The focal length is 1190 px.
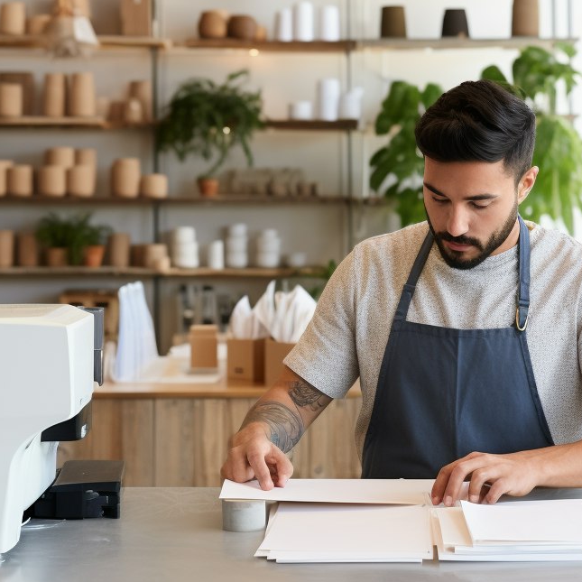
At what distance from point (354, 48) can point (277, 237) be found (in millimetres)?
1095

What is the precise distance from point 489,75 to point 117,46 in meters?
2.00

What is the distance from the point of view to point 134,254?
21.5 ft

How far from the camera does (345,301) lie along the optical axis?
242 cm

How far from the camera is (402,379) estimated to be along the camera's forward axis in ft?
7.62

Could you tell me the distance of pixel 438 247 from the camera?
2315 mm

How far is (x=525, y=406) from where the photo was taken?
2.26m

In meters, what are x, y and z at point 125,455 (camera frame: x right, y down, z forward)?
(-0.56, 0.56, 4.07)

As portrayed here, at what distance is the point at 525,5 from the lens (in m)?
6.22

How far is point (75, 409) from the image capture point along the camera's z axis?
5.40 feet

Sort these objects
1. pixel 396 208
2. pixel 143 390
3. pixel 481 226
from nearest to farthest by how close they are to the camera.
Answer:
pixel 481 226 < pixel 143 390 < pixel 396 208

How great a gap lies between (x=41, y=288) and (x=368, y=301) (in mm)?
4576

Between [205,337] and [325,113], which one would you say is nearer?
[205,337]

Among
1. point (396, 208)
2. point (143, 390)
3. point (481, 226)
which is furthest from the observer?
point (396, 208)

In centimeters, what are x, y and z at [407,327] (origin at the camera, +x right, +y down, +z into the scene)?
(23, 7, 234)

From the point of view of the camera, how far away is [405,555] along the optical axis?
5.40 feet

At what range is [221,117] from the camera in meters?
6.31

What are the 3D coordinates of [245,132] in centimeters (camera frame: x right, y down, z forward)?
(-24, -84, 633)

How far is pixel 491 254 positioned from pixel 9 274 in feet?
15.7

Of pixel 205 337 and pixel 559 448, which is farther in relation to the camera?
pixel 205 337

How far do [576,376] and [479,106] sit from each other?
553 millimetres

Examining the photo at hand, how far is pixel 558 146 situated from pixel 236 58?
1.87m
